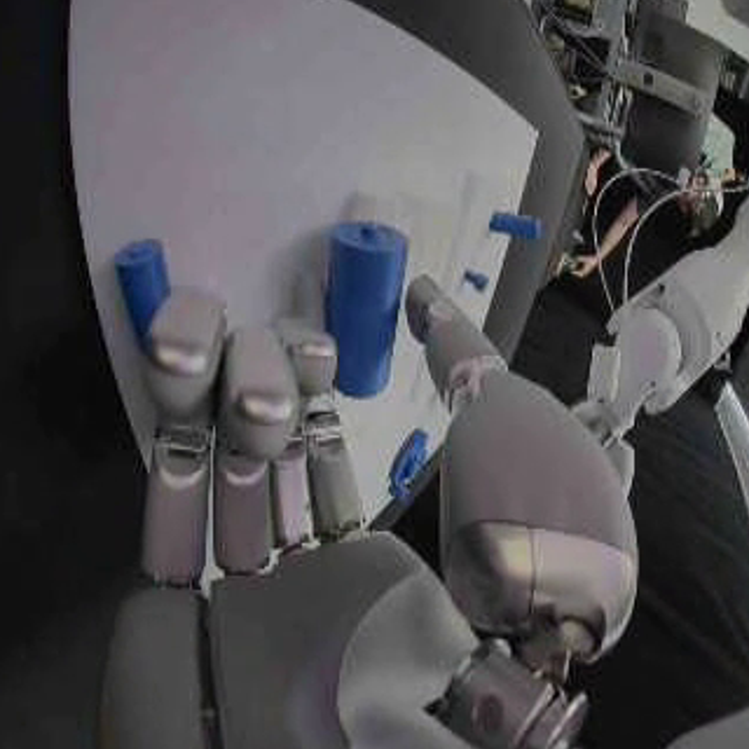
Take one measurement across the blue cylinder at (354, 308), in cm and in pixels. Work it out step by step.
Real size ≈ 3.2 cm
Opposite edges: (327, 306), (397, 313)
Apparent size = √((397 - 327)² + (313 - 306)²) = 70 px
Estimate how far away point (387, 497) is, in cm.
37.9
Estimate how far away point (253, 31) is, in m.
0.08
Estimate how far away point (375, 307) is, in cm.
13.7
